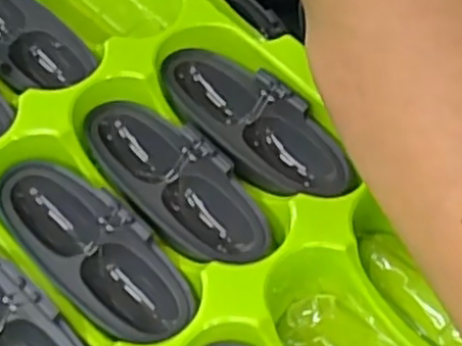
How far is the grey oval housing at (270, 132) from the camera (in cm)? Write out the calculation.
Edges: (178, 50), (336, 197)
Actual span: about 6.4 cm
Apparent span = sqrt((336 - 178)^2 + (197 - 50)^2) = 216 px
Focal length: about 760 px
Depth = focal length * actual span / apparent span = 760 * 6.4 / 216 = 22.5 cm
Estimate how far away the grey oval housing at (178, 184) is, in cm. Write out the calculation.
Edges: (102, 104), (255, 262)
Actual span: about 6.2 cm
Apparent span = sqrt((255 - 102)^2 + (262 - 104)^2) = 220 px
Depth = focal length * actual span / apparent span = 760 * 6.2 / 220 = 21.4 cm
